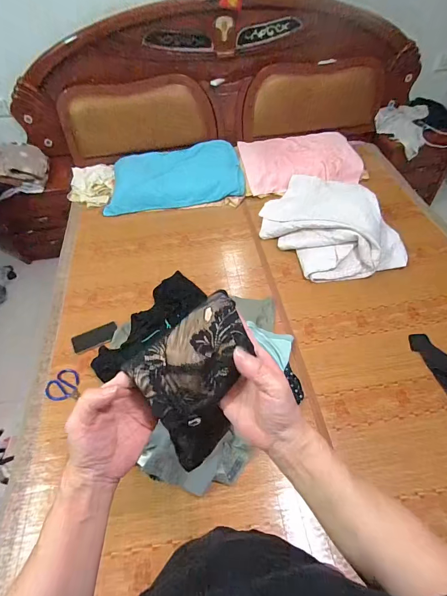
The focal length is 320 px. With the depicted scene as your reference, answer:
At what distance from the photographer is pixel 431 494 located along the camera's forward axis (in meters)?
0.830

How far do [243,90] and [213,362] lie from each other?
173.8 centimetres

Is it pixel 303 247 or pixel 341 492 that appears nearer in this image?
pixel 341 492

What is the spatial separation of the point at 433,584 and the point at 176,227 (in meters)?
1.461

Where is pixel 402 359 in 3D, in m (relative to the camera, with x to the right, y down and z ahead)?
(0.595, 0.205, 1.072)

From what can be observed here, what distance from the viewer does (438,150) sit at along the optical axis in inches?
67.40

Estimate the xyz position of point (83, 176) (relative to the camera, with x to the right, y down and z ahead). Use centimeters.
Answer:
(-74.8, -64.8, 171.4)

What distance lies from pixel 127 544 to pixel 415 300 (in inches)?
46.31

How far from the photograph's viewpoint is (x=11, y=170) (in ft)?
5.133

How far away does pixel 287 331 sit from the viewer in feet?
3.732

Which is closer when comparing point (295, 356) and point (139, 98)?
point (295, 356)

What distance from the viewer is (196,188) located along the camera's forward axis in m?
1.643

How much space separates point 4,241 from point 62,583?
6.530 ft

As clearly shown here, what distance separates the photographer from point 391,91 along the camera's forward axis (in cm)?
173.7

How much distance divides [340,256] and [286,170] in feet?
1.931

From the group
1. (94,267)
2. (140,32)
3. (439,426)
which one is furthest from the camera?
(140,32)

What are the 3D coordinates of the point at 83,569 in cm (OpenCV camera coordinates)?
(-13.3, 25.8, 30.5)

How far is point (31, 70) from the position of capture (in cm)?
159.1

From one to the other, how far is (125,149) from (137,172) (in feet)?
1.232

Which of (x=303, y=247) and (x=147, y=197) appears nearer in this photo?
(x=303, y=247)

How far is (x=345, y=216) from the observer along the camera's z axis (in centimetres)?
133.2

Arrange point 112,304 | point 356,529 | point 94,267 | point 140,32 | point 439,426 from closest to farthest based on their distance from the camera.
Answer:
point 356,529 → point 439,426 → point 112,304 → point 94,267 → point 140,32

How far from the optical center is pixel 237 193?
5.342 feet
